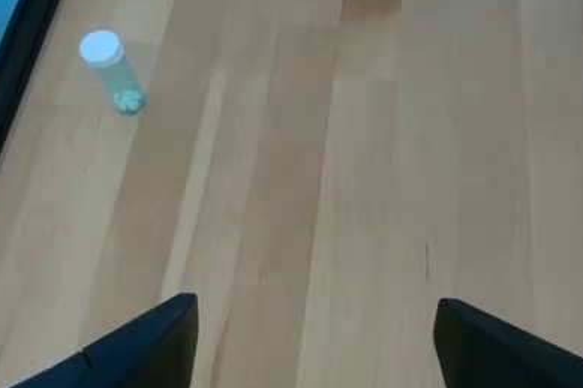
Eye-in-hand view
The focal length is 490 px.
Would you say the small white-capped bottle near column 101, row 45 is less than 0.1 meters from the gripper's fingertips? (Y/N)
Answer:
N
